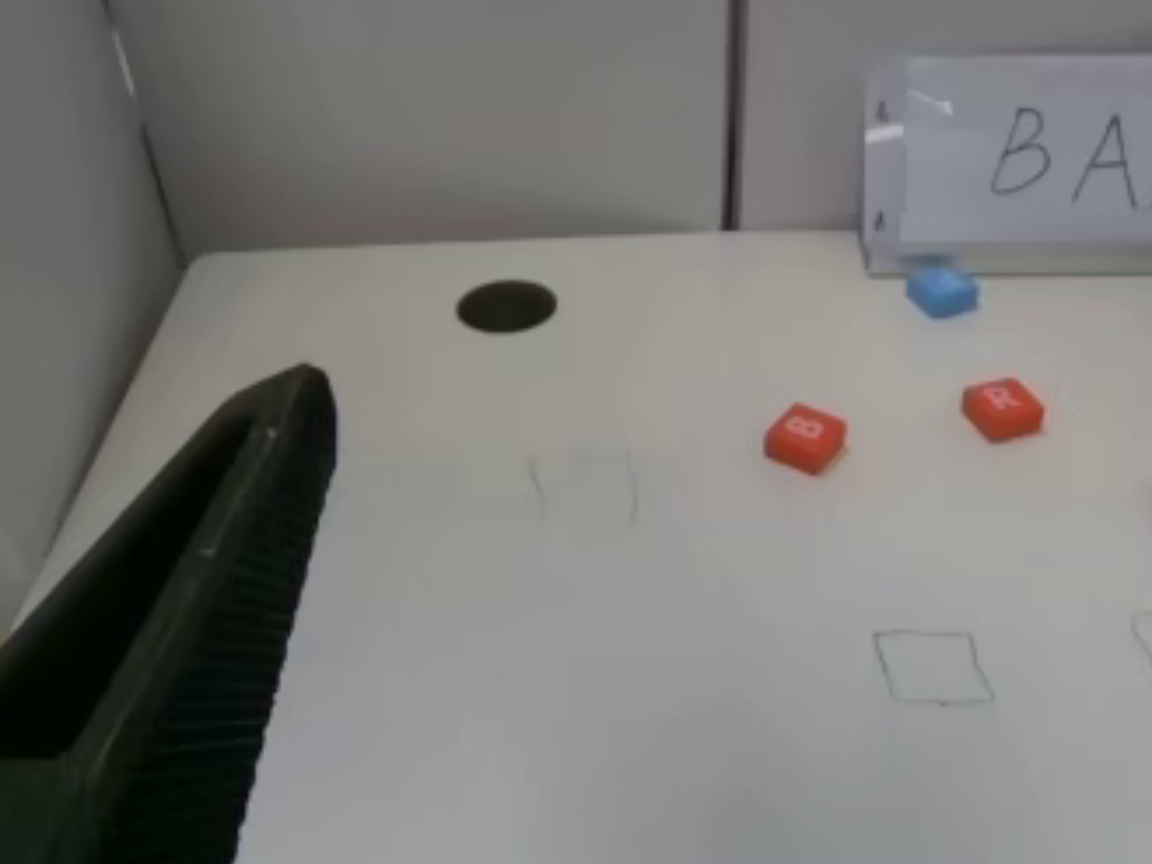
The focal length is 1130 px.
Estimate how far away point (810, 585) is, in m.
0.492
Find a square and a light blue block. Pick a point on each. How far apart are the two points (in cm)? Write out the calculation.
Square: at (929, 659), depth: about 45.9 cm
Light blue block: at (943, 292), depth: about 65.0 cm
Difference across the image: about 18.4 cm
Depth difference = 65.0 - 45.9 = 19.1 cm
Straight-line distance = sqrt(difference across the image^2 + depth difference^2) = sqrt(18.4^2 + 19.1^2) = 26.5 cm
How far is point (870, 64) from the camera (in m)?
0.682
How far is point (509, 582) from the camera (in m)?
0.494
